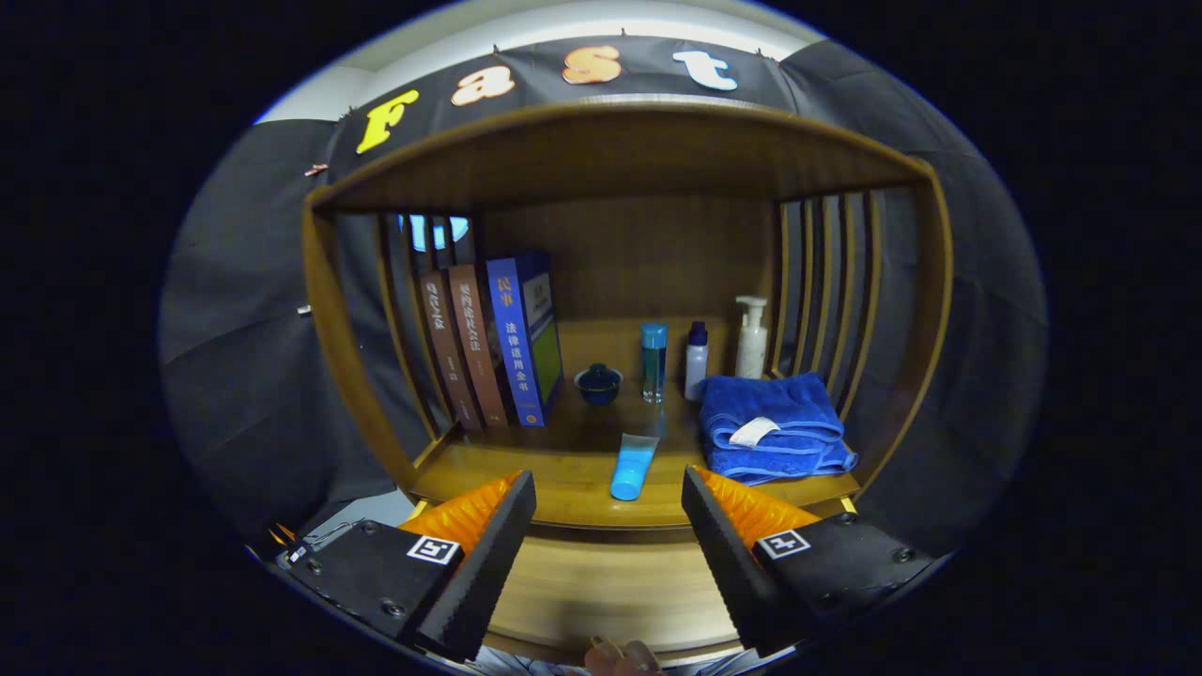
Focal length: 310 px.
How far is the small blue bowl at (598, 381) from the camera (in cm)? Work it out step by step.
True size ≈ 7.1 cm
Edges: (581, 395), (620, 372)
Size in pixels = √((620 - 581)² + (395 - 372)²) = 45 px
Distance from the camera = focal length × true size / size in pixels = 310 × 7.1 / 45 = 48.9 cm
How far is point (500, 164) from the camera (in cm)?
21.7
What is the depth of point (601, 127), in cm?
16.0
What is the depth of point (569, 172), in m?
0.277
